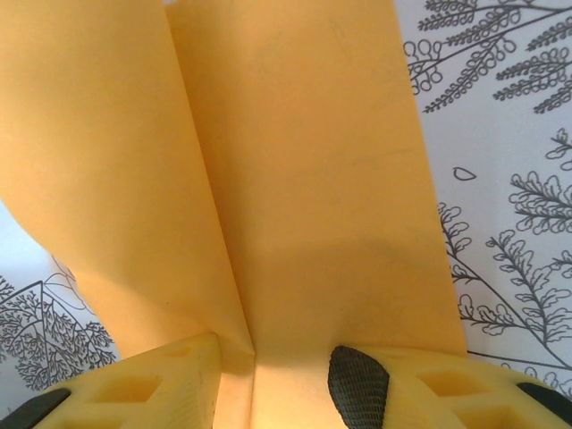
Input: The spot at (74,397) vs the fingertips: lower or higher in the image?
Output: lower
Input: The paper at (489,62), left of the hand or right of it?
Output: right
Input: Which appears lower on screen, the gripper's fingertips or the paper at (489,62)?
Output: the gripper's fingertips
